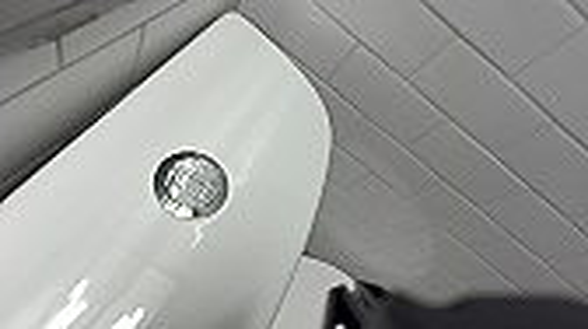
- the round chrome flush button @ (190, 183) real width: 5 centimetres
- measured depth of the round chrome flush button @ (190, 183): 25 centimetres
